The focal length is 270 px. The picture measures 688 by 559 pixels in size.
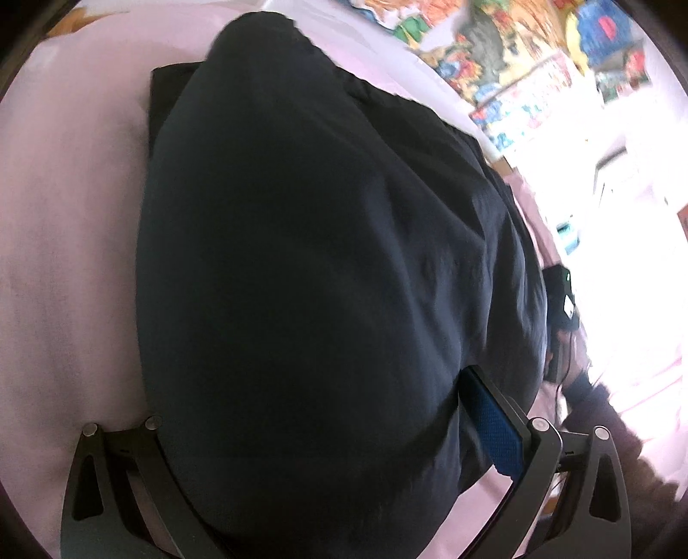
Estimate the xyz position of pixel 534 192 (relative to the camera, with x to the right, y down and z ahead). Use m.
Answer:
(0.582, -0.296, 0.610)

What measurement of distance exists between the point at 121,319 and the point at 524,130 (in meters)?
0.97

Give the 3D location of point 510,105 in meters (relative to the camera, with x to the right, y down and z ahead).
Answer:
(0.449, -0.497, 0.472)

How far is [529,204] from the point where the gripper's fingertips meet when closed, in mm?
739

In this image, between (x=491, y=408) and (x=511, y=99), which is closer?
(x=491, y=408)

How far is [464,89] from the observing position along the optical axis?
1.411 feet

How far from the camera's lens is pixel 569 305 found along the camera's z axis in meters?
0.34

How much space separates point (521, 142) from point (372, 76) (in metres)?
0.65

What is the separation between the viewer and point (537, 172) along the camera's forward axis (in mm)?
811

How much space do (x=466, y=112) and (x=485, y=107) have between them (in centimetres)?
6.1

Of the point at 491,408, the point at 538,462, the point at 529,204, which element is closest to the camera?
the point at 538,462

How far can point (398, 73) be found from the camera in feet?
1.25

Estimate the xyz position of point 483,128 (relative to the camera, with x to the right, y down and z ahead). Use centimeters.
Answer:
(39.6, -45.8, 56.6)

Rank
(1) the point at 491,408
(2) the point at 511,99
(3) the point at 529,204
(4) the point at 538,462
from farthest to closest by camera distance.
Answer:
(3) the point at 529,204, (2) the point at 511,99, (1) the point at 491,408, (4) the point at 538,462

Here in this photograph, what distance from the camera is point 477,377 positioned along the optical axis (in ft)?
0.31

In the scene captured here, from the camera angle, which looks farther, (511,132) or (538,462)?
(511,132)

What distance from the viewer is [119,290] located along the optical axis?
0.07m

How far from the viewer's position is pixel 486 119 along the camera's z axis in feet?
1.74

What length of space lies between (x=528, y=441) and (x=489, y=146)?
2.856ft

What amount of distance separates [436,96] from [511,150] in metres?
0.43

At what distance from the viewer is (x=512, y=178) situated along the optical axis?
59.4 centimetres

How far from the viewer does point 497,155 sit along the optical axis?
2.217 ft

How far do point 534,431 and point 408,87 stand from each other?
597mm

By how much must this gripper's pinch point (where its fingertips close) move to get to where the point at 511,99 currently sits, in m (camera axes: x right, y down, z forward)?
(0.440, -0.536, 0.318)

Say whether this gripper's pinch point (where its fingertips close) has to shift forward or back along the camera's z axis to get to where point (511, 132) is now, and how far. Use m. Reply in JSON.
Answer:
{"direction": "forward", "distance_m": 0.450}
